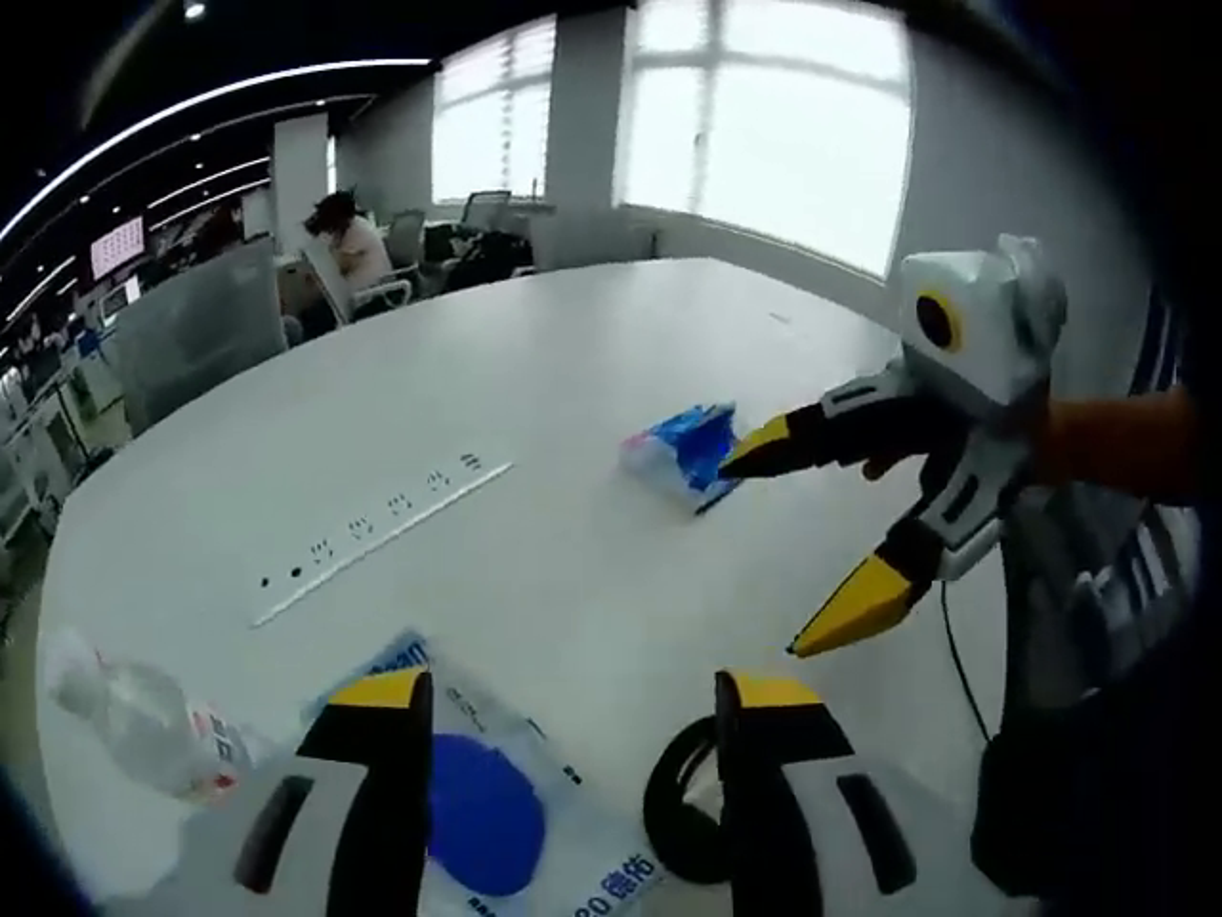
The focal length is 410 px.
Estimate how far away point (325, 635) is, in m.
0.24
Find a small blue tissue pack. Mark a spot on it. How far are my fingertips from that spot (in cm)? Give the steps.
Where the fingertips would meet: pixel (582, 641), depth ≈ 12.4 cm
Small blue tissue pack: pixel (680, 453), depth ≈ 37.3 cm
Forward = object depth - fingertip depth = 37.3 - 12.4 = 24.9 cm
Right of the fingertips ≈ 8.7 cm
Down from the fingertips ≈ -7.9 cm
Total distance = √(forward² + right² + down²) = √(24.9² + 8.7² + (-7.9)²) = 27.5 cm
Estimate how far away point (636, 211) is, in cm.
232.4
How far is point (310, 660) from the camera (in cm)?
22.7
